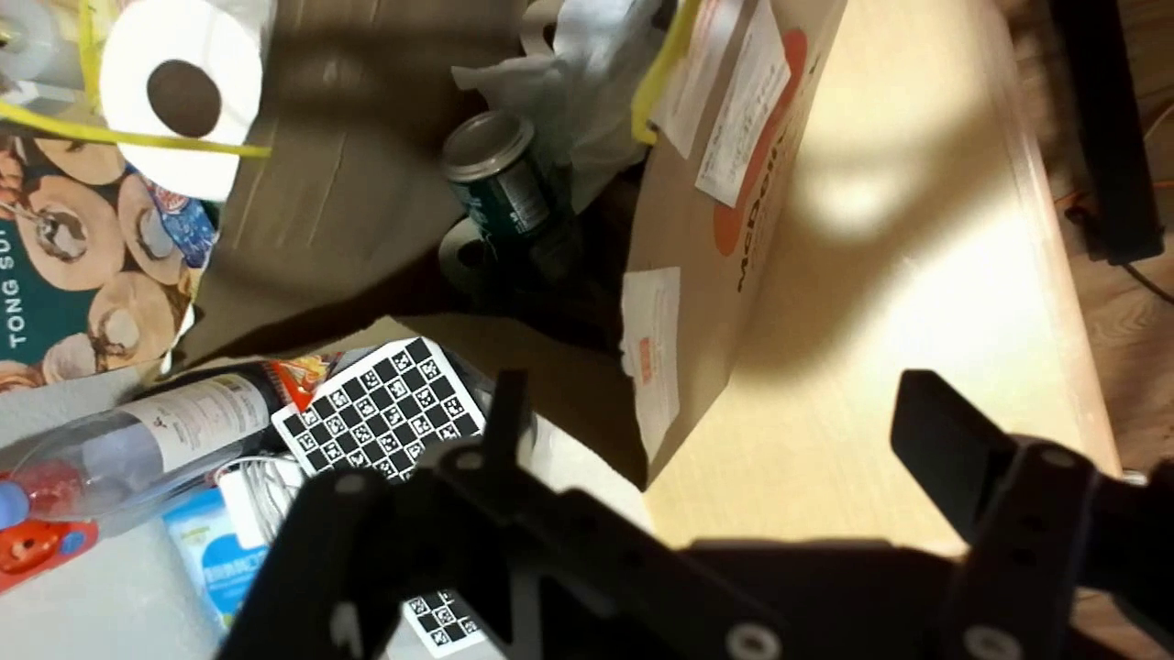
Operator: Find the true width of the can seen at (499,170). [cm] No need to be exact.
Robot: about 5 centimeters
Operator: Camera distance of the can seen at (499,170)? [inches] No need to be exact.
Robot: about 14 inches
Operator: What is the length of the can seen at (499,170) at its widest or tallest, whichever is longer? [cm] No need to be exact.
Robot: about 10 centimeters
